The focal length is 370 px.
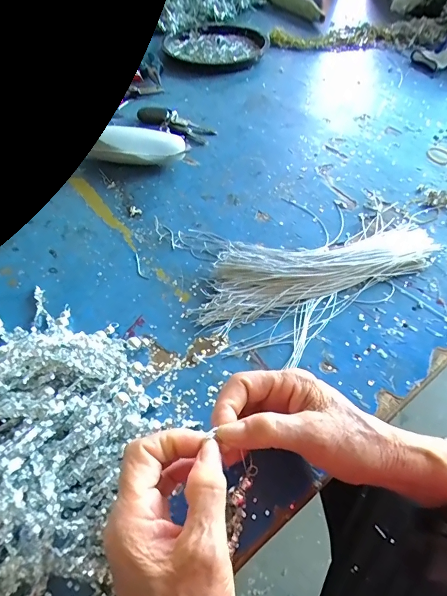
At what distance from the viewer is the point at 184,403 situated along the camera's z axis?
1.036 ft

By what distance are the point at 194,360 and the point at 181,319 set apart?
4.8 centimetres

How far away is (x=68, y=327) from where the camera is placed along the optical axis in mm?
359

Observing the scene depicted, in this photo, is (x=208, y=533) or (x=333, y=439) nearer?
(x=208, y=533)

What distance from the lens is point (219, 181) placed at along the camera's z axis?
514mm

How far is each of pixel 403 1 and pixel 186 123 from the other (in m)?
0.938

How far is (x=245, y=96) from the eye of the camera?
0.668 metres

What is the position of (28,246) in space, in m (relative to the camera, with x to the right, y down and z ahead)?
(-0.222, -0.058, 0.427)

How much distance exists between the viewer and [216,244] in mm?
426

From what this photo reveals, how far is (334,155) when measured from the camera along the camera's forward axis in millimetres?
556

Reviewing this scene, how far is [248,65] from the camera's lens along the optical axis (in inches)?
29.79

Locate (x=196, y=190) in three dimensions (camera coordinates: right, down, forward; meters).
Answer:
(-0.036, -0.143, 0.500)

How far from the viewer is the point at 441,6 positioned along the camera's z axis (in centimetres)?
98.9

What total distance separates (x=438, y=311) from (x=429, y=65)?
2.172 feet

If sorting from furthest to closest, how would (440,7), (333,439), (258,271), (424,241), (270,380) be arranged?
(440,7) → (424,241) → (258,271) → (270,380) → (333,439)

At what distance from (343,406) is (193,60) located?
0.766 metres

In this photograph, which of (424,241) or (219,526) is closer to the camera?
(219,526)

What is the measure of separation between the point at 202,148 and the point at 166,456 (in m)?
0.466

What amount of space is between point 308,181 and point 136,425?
392 millimetres

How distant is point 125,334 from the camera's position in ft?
1.174

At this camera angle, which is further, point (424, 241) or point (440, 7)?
point (440, 7)

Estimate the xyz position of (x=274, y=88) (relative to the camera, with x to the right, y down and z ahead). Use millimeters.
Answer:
(95, -388, 695)

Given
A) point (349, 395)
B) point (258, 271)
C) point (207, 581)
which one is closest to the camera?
point (207, 581)
